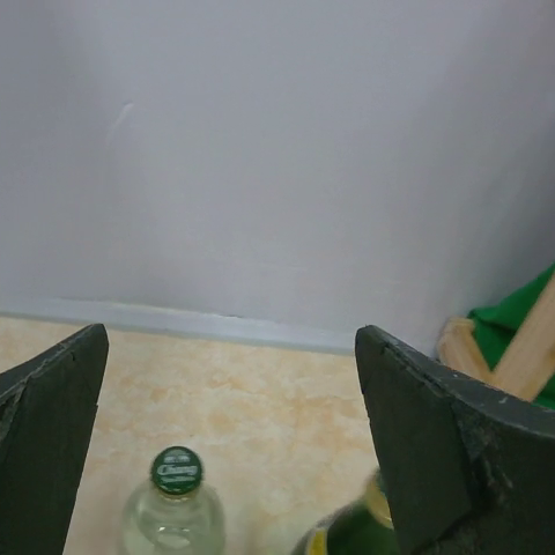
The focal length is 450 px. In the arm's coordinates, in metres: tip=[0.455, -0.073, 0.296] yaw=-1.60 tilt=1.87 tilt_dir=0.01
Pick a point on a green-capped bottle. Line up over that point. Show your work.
Green-capped bottle: at (172, 513)
Where the gripper would land: below the image
Offset right in the image ~ -0.015 m
Offset up in the image ~ 0.013 m
Image right, in the arm's axes = (cos(yaw), sin(yaw)) = (cos(-1.60), sin(-1.60)) = (-0.029, -1.000)
Image up, in the arm's axes = (-sin(yaw), cos(yaw)) = (1.000, -0.029)
Move = offset right * image right + offset up * image up = -0.015 * (-0.029, -1.000) + 0.013 * (1.000, -0.029) = (0.013, 0.015) m
New position = tip + move = (0.455, -0.073) + (0.013, 0.015) = (0.468, -0.058) m
Distance to move = sqrt(0.013**2 + 0.015**2) = 0.01985 m
Lined up already (within 0.02 m)? 0.01985 < 0.02, so yes
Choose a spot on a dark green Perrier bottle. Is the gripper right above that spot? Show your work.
Dark green Perrier bottle: at (360, 528)
Where the gripper would land: below the image
Offset right in the image ~ 0.081 m
Offset up in the image ~ 0.010 m
Image right, in the arm's axes = (cos(yaw), sin(yaw)) = (cos(-1.60), sin(-1.60)) = (-0.029, -1.000)
Image up, in the arm's axes = (-sin(yaw), cos(yaw)) = (1.000, -0.029)
Move = offset right * image right + offset up * image up = 0.081 * (-0.029, -1.000) + 0.010 * (1.000, -0.029) = (0.008, -0.081) m
New position = tip + move = (0.455, -0.073) + (0.008, -0.081) = (0.463, -0.154) m
Distance to move = sqrt(0.008**2 + (-0.081)**2) = 0.081 m
Lined up (within 0.02 m)? 0.081 >= 0.02, so no
